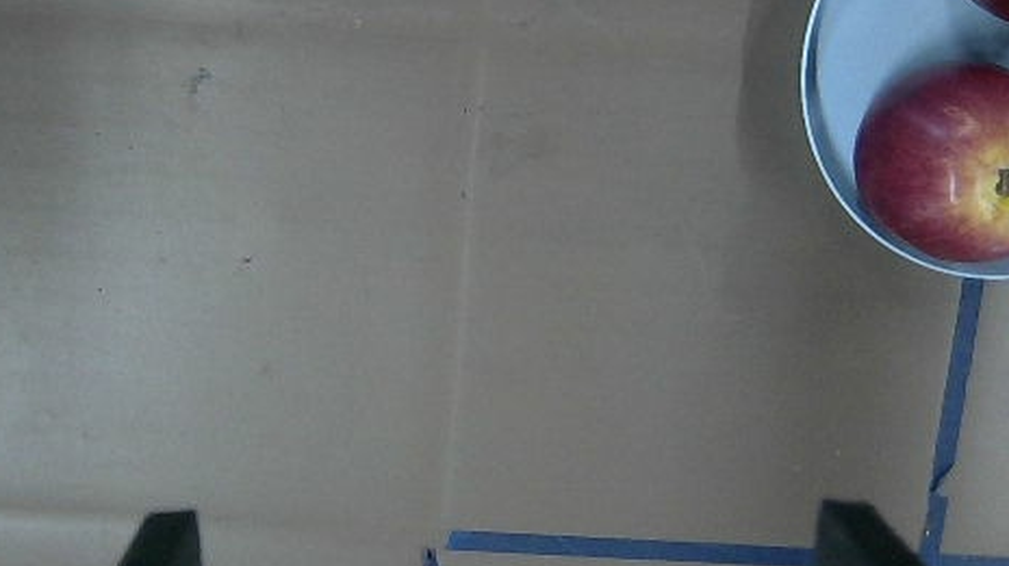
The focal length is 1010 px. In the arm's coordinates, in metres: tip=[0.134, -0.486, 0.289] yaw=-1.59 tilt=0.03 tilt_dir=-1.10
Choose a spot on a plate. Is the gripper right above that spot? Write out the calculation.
Plate: at (858, 81)
Where the gripper would land: (443, 243)
Error right in the picture ~ 0.180 m
Error up in the picture ~ 0.067 m
Picture right, in the arm's axes = (cos(yaw), sin(yaw)) = (cos(-1.59), sin(-1.59)) = (-0.019, -1.000)
Picture up, in the arm's axes = (-sin(yaw), cos(yaw)) = (1.000, -0.019)
Move = error right * picture right + error up * picture up = 0.180 * (-0.019, -1.000) + 0.067 * (1.000, -0.019) = (0.064, -0.181) m
Goal = tip + move = (0.134, -0.486) + (0.064, -0.181) = (0.198, -0.667) m
Distance to move = sqrt(0.064**2 + (-0.181)**2) = 0.192 m
Lined up (within 0.02 m)? 0.192 >= 0.02, so no
